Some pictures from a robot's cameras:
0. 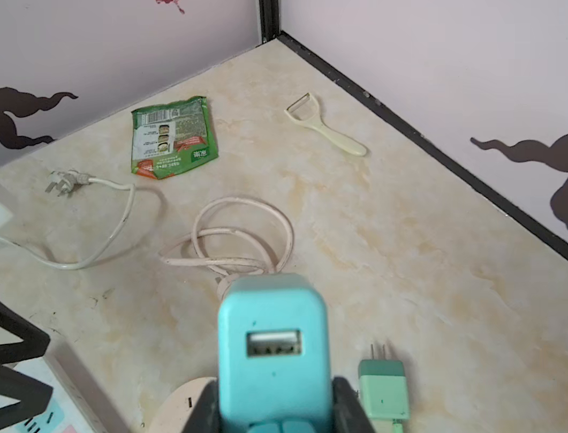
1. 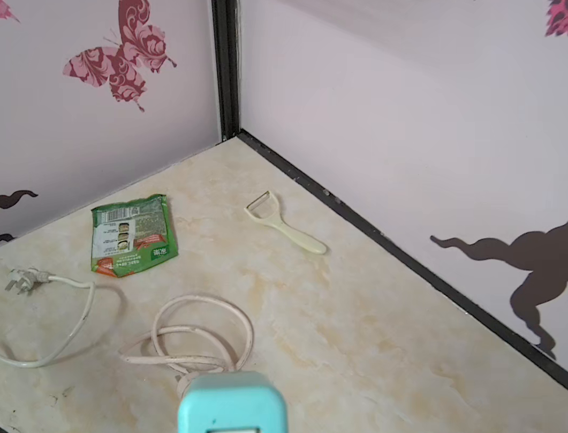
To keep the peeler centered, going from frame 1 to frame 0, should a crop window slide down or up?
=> Up.
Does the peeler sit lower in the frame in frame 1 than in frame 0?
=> Yes.
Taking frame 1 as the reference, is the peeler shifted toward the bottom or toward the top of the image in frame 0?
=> Toward the top.
